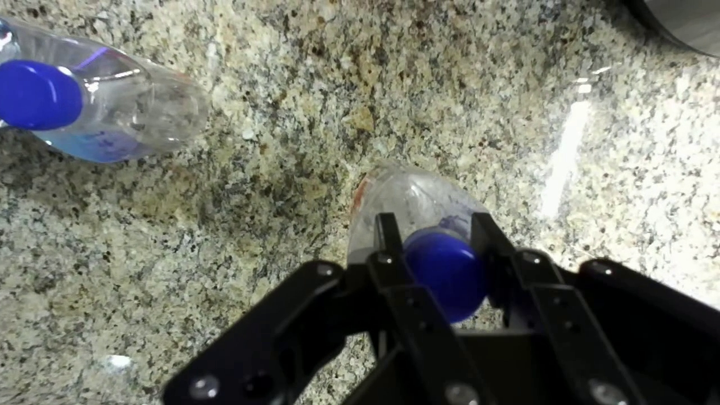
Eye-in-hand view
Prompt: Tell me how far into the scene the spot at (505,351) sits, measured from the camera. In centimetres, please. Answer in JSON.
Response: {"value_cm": 9.0}

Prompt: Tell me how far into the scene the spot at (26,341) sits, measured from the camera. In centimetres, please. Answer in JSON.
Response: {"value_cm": 38.1}

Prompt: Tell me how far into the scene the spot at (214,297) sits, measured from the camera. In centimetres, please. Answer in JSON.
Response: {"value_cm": 38.9}

